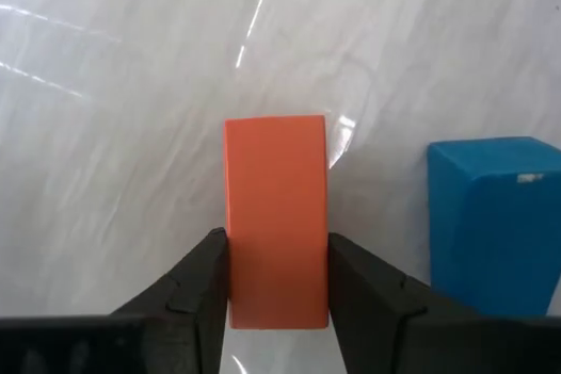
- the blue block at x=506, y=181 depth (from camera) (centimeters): 8.4
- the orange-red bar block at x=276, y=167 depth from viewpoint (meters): 0.094
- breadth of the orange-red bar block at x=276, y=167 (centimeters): 2.7
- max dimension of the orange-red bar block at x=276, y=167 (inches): 2.3
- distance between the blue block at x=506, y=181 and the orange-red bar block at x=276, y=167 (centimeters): 5.7
